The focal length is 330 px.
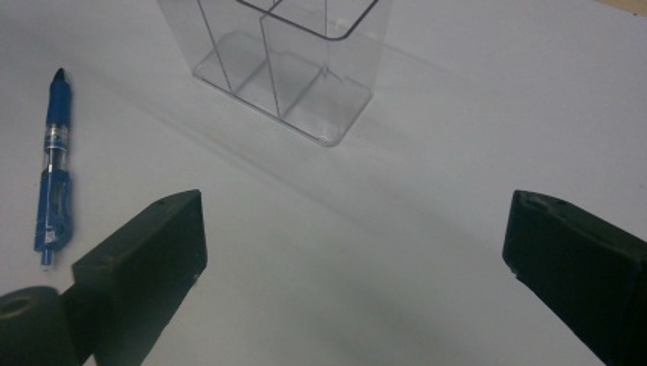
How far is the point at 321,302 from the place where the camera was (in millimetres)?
175

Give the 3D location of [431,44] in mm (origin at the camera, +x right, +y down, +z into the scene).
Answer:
(85, -108, 260)

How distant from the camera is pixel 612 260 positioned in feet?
0.208

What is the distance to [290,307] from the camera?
0.174 metres

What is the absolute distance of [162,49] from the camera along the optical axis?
0.851 feet

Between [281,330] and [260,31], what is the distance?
14.9 cm

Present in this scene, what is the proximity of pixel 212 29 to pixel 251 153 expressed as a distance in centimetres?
7.5

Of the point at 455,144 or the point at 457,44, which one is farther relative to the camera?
the point at 457,44

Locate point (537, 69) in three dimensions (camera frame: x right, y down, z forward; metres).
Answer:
(0.162, -0.086, 0.249)

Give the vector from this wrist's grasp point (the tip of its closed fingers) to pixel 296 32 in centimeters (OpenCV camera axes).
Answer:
(-2.0, -7.3, 3.4)

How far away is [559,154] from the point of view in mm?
216

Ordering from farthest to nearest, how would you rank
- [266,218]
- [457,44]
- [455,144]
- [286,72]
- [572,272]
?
1. [457,44]
2. [455,144]
3. [266,218]
4. [286,72]
5. [572,272]

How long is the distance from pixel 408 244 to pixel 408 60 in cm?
14.4

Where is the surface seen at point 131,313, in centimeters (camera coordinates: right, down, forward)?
(-3.6, 2.5, 6.3)

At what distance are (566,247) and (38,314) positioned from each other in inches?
3.86

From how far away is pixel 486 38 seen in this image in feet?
0.862

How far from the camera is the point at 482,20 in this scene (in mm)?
272

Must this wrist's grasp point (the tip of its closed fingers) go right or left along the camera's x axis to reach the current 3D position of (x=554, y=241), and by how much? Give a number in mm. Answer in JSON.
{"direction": "right", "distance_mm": 45}

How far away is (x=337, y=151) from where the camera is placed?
21.7 centimetres

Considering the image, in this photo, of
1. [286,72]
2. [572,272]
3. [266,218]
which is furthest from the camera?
[266,218]

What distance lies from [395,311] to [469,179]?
94 millimetres

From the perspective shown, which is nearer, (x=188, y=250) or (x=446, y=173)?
(x=188, y=250)

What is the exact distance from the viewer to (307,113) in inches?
7.81

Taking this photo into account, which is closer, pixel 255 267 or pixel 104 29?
pixel 255 267

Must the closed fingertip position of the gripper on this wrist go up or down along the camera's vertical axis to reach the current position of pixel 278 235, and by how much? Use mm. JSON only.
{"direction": "down", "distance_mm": 24}

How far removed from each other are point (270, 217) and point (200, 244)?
0.364 feet

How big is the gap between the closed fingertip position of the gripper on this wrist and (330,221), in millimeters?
85
